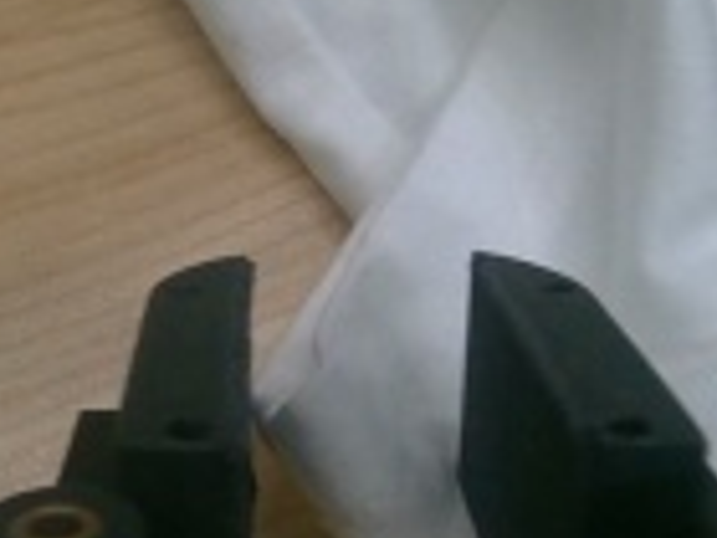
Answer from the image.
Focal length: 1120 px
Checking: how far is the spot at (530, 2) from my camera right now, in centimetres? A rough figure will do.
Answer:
13
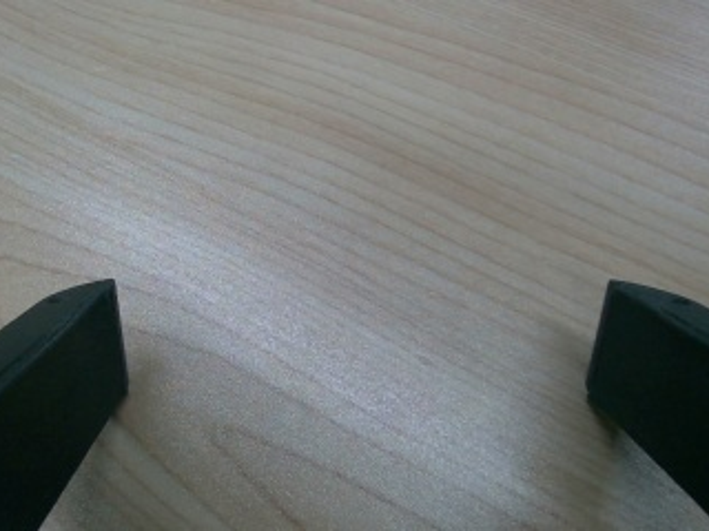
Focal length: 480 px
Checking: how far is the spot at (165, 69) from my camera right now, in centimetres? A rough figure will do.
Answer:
13
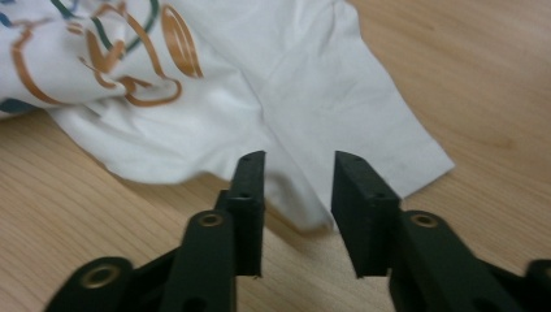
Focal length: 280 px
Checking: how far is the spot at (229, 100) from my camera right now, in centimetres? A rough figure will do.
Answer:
16
